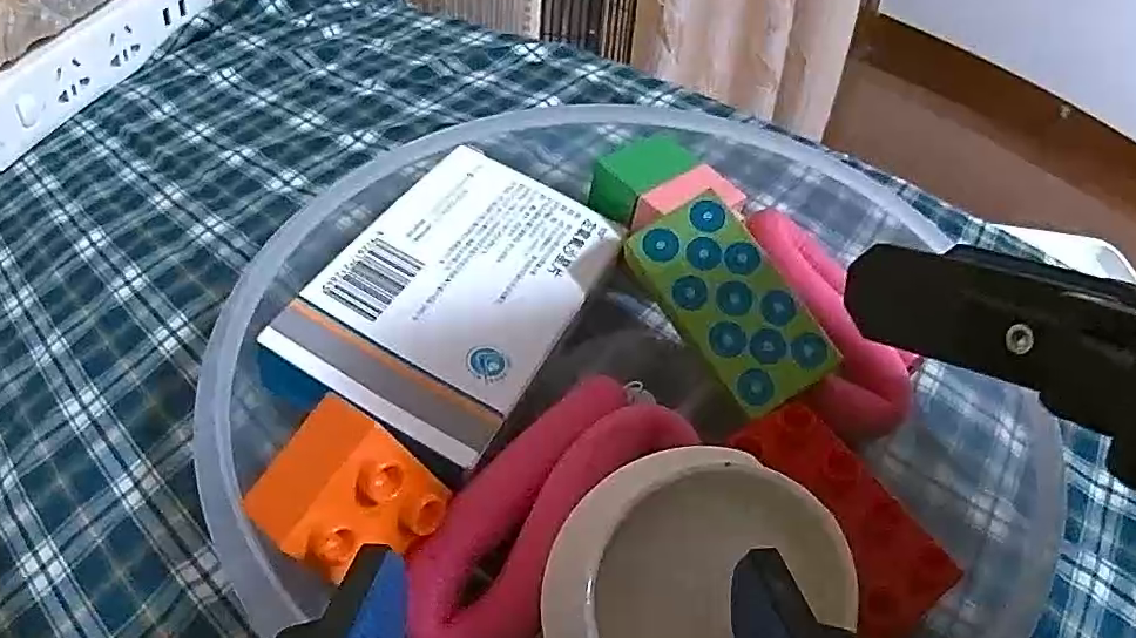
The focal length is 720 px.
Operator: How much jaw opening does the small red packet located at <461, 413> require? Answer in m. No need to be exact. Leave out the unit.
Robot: small red packet not found
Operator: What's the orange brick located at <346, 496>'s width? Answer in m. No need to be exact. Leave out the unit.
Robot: 0.03
